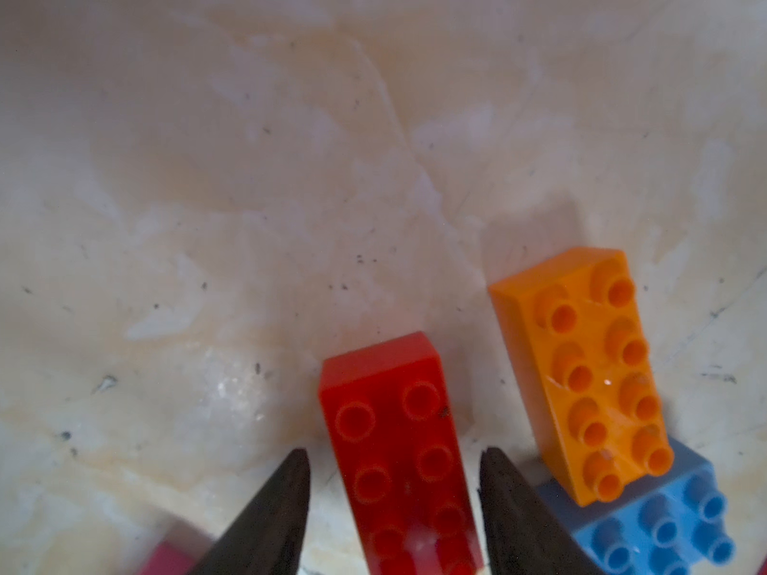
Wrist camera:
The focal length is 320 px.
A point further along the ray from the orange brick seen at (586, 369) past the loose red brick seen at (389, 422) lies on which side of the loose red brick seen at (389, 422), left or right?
Left.
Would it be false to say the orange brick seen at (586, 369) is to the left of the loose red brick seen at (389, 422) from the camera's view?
Yes.
